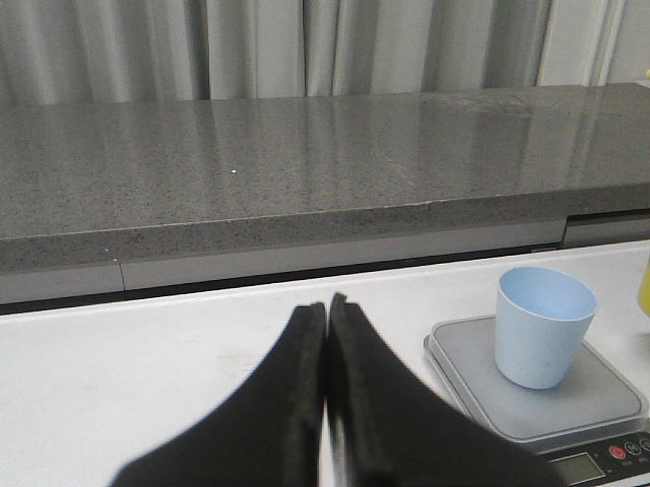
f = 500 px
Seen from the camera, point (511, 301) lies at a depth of 0.385 metres.
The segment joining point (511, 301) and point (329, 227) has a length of 0.266 metres.
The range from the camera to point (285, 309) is 0.579 metres.
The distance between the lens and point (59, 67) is 1.041 metres.
